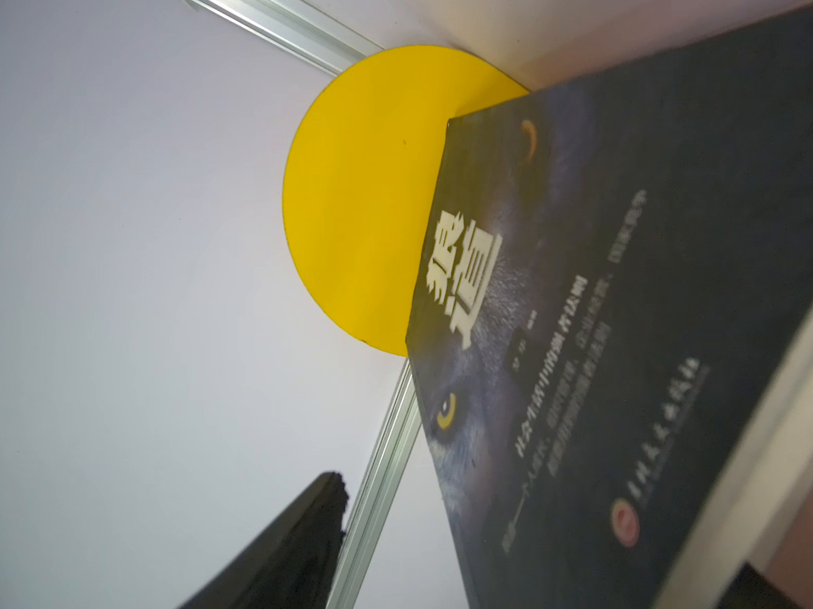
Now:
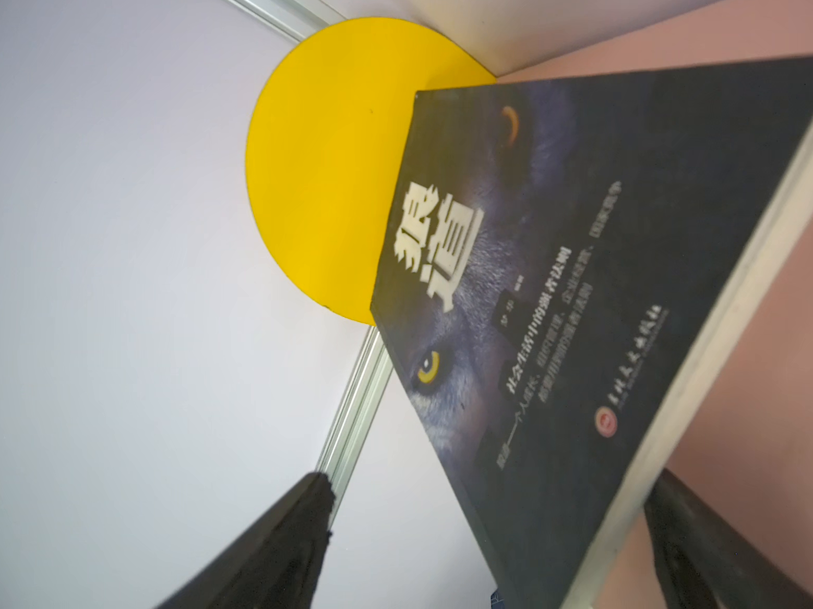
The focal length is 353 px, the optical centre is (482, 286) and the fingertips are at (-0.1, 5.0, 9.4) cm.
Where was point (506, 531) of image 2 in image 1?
out of view
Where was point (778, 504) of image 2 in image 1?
out of view
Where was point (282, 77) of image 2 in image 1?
[319, 113]
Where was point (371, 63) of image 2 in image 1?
[405, 93]
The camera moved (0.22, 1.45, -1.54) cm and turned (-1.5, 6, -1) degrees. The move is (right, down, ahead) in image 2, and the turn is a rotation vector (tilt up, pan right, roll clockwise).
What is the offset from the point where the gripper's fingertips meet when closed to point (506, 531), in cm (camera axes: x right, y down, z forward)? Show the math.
In image 1: out of view, so can't triangulate
Estimated depth ≈ 9.9 cm
Right of the camera ≈ 0.7 cm
Down from the camera ≈ 6.5 cm
Offset = (right, down, depth) - fingertips = (0.7, 6.5, 9.9) - (-0.1, 5.0, 9.4) = (0.8, 1.5, 0.5) cm
Between the fingers? maybe
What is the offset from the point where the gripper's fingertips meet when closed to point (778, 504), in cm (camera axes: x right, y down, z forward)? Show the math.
In image 1: out of view, so can't triangulate
Estimated depth ≈ 9.1 cm
Right of the camera ≈ 7.7 cm
Down from the camera ≈ 5.3 cm
Offset = (right, down, depth) - fingertips = (7.7, 5.3, 9.1) - (-0.1, 5.0, 9.4) = (7.8, 0.3, -0.3) cm
Between the fingers? no
